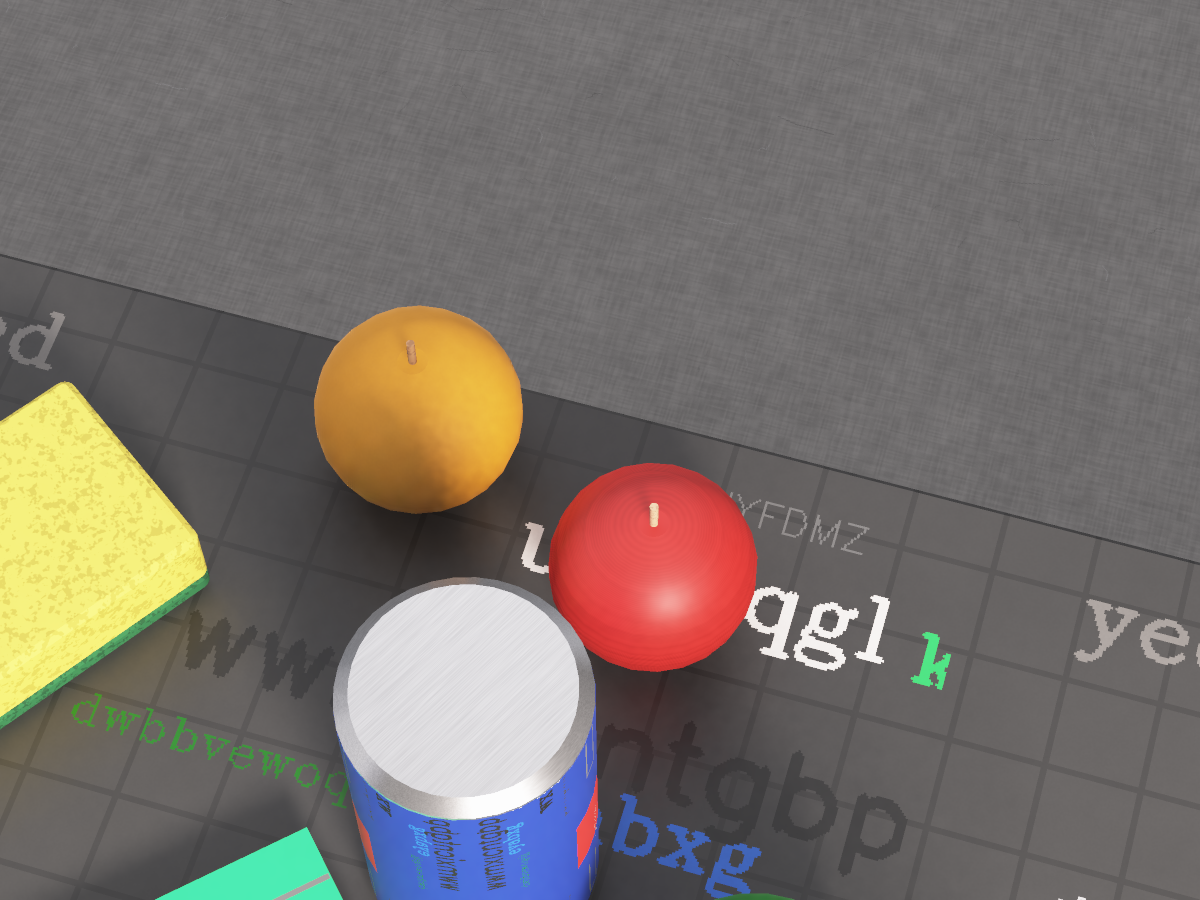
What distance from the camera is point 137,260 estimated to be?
1.821m

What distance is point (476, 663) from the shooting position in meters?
0.702

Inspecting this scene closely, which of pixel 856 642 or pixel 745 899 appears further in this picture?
pixel 856 642

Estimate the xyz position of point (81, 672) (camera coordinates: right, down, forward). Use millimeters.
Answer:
(-154, 66, 833)

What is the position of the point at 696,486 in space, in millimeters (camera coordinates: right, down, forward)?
(28, 11, 805)

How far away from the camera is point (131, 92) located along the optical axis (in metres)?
1.885

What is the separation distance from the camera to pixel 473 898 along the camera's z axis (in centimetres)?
73.7

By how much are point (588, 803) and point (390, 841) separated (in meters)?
0.054

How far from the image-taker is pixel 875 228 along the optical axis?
182.9 cm

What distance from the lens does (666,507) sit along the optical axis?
0.797 m

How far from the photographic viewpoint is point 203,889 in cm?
78.9

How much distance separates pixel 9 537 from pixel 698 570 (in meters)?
0.204

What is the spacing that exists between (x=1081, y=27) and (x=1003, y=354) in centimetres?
26.8

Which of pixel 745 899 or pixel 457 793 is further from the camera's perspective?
pixel 745 899

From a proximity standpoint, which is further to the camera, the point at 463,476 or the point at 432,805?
the point at 463,476

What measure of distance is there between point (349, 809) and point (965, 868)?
0.179 meters

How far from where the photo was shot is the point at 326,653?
2.746 ft

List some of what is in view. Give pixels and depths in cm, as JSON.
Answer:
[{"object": "can", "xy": [471, 745], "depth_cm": 69.1}]
